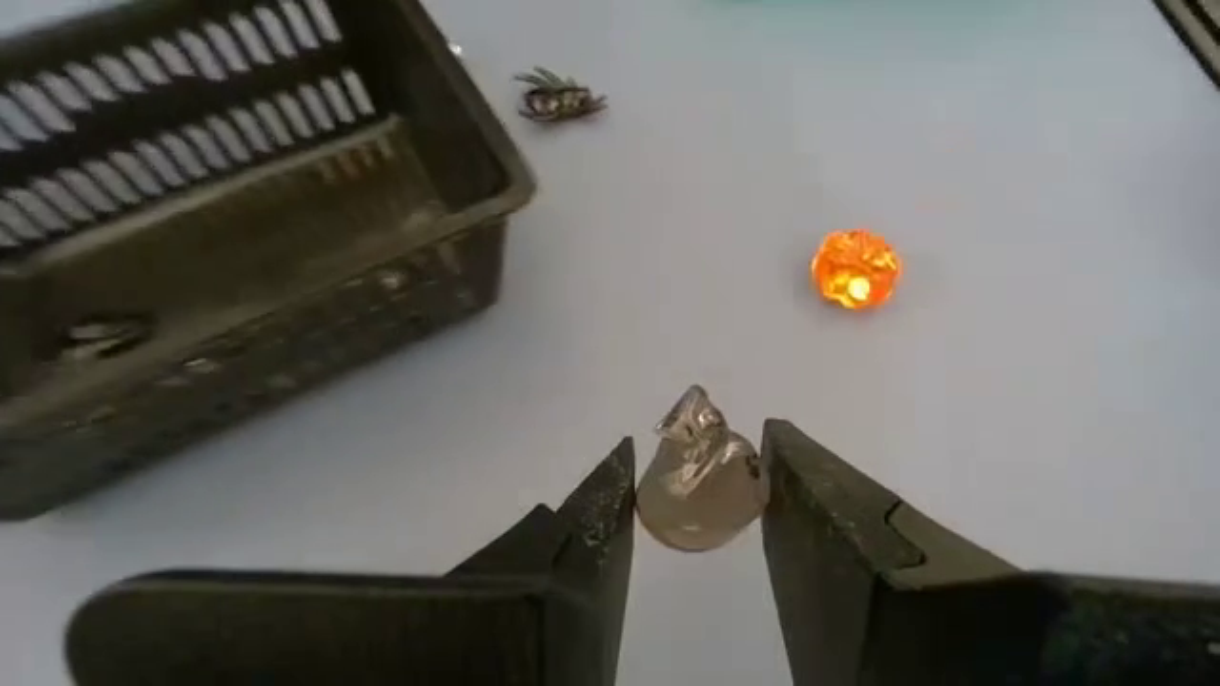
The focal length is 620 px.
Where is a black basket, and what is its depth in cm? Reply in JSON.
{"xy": [264, 178], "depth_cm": 19.7}
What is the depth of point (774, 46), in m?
0.231
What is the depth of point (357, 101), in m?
0.198
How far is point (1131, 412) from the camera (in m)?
0.162
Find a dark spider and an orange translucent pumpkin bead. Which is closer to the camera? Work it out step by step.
Dark spider: at (557, 98), depth ≈ 21.3 cm
Orange translucent pumpkin bead: at (858, 265), depth ≈ 17.2 cm
Compare the depths: 17.2 < 21.3
Closer to the camera: orange translucent pumpkin bead
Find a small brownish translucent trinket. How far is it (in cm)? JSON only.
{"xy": [706, 484], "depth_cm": 8.5}
